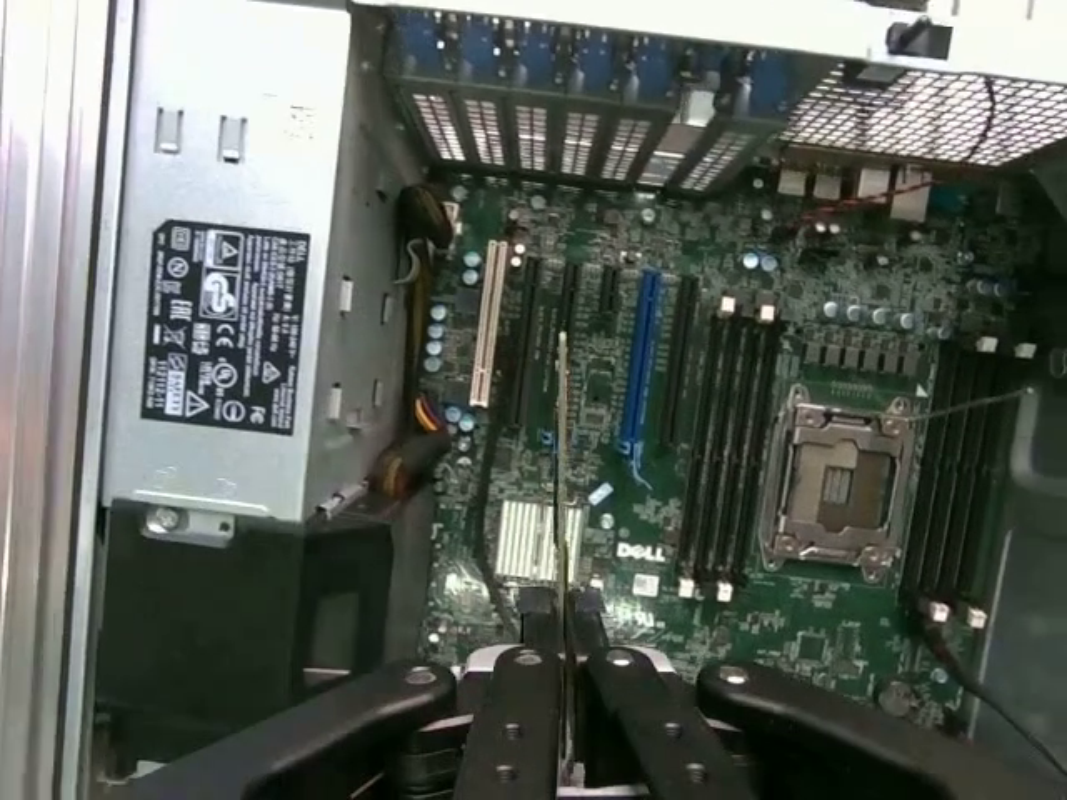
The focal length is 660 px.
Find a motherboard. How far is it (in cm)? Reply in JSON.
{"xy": [776, 492], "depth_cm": 35.3}
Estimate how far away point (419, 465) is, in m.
0.29
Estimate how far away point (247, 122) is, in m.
0.20
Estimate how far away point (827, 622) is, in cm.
36.3
